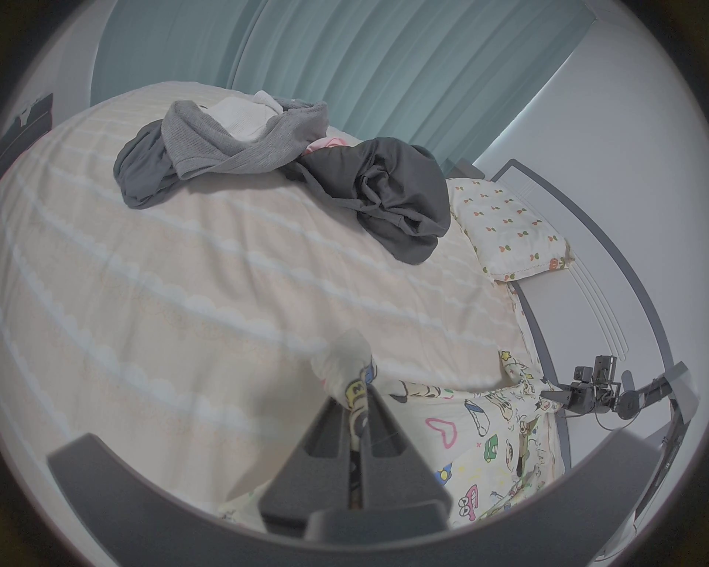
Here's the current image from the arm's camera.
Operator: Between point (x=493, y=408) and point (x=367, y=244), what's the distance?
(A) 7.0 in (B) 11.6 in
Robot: (B) 11.6 in
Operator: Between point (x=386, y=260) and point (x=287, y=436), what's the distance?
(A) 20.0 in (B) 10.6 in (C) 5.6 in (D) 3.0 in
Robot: (B) 10.6 in
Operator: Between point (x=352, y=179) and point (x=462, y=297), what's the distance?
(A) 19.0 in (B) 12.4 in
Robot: (B) 12.4 in
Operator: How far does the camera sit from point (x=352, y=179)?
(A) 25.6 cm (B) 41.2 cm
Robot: (A) 25.6 cm
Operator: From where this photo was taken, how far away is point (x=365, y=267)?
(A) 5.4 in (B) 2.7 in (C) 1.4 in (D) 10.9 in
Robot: (D) 10.9 in
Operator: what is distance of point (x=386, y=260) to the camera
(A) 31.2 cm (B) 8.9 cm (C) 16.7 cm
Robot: (A) 31.2 cm
